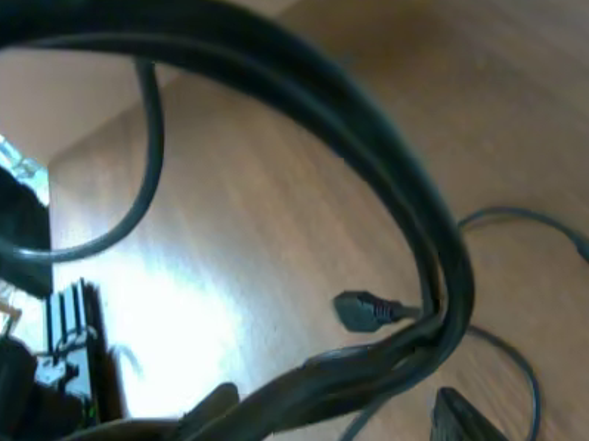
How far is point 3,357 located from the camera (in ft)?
1.368

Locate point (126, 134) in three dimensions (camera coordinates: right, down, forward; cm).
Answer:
(-28.0, -14.3, 83.9)

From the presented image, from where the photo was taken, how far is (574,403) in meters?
0.333

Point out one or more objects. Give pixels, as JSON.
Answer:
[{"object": "cables", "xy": [459, 288]}]

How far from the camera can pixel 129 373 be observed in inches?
21.11

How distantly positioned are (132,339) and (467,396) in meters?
0.376

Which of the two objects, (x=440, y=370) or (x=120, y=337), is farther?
(x=120, y=337)

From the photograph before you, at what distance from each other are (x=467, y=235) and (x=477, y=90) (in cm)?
20.6

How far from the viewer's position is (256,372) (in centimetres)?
46.8

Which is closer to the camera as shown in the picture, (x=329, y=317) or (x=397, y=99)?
(x=329, y=317)

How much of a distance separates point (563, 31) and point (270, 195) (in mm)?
409

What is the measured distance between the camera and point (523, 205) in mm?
446

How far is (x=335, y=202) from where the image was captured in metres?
0.552

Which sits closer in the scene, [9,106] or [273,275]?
[273,275]

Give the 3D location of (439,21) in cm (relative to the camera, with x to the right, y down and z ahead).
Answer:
(20.6, -28.2, 66.8)

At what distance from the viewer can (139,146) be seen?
80.1cm

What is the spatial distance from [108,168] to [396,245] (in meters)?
0.525

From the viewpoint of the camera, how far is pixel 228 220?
61.1 centimetres
